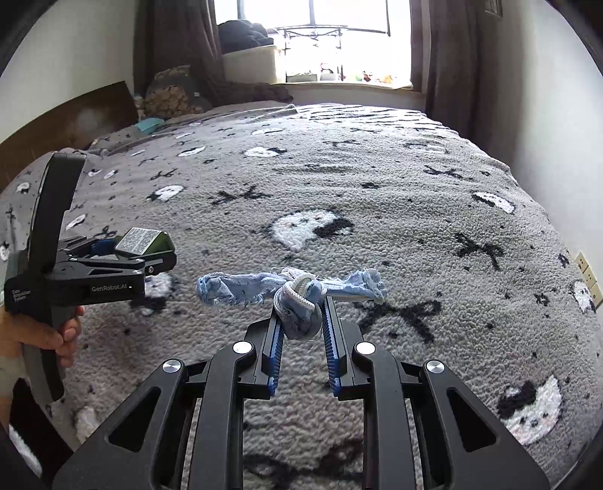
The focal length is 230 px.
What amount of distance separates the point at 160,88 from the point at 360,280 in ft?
6.11

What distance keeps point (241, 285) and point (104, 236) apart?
38.5 centimetres

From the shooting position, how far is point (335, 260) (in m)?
0.23

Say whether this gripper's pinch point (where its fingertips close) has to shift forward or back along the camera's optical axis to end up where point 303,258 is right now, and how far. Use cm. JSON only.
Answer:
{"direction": "forward", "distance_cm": 10.9}

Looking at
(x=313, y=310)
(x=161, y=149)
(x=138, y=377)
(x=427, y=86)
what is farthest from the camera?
(x=427, y=86)

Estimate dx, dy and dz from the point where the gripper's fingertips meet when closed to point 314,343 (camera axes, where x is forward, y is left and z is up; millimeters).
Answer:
(37, -9, -37)

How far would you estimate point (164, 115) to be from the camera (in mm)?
1261

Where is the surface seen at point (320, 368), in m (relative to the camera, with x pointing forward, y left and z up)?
(0.151, -0.014, -0.087)

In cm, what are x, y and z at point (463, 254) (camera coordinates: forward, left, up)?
(22.5, -19.2, -0.8)

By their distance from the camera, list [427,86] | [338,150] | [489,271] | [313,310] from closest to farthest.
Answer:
[313,310]
[489,271]
[338,150]
[427,86]

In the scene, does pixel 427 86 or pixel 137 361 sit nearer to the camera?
pixel 137 361

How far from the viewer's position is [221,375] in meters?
0.06

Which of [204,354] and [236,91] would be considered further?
[236,91]

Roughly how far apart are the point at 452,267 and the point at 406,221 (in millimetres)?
86

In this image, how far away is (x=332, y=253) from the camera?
9.42 inches

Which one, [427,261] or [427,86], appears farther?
[427,86]

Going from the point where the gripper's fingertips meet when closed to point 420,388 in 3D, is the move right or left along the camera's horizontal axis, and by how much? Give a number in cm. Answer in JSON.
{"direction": "right", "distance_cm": 3.7}

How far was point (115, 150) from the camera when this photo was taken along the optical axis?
2.684 feet

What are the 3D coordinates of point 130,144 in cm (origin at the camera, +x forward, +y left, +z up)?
(84.3, 84.8, 51.8)

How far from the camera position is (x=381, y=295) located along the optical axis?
0.460 ft

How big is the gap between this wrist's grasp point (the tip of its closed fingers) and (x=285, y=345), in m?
0.06

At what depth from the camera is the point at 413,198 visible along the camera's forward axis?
30.4 cm

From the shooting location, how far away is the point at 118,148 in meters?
0.83

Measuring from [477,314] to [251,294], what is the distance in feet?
0.66

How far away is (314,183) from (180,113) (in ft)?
5.05

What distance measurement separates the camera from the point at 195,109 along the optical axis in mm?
1283

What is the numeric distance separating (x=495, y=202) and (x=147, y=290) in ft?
1.73
